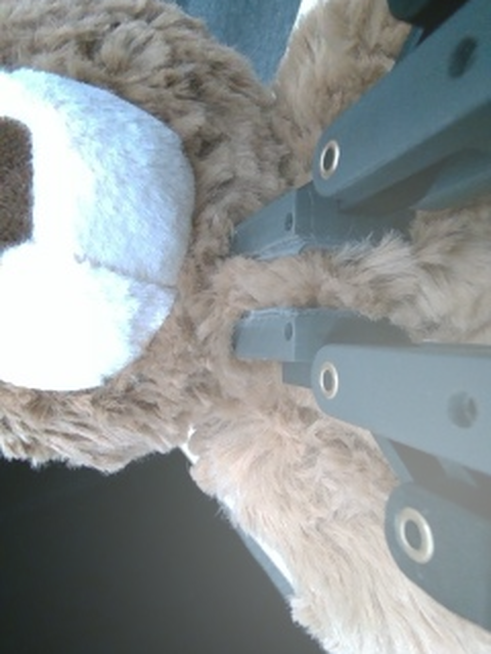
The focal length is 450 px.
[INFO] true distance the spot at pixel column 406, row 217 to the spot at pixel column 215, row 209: 0.040 m
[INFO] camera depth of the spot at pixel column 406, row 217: 0.080 m
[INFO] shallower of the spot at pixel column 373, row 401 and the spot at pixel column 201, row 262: the spot at pixel column 373, row 401
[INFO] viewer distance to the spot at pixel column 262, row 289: 0.088 m
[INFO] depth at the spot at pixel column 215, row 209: 0.097 m
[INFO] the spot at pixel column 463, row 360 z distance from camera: 0.049 m
